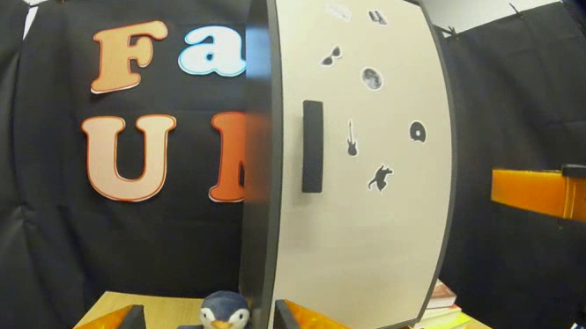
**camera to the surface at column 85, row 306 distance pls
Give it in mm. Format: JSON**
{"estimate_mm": 778}

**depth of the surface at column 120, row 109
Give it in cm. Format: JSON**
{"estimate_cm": 83.9}

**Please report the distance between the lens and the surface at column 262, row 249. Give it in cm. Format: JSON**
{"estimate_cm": 49.1}

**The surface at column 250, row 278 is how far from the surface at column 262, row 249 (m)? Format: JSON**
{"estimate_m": 0.158}

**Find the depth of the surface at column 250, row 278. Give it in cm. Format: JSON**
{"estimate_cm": 58.9}

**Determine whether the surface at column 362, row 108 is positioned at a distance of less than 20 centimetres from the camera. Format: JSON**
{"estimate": false}

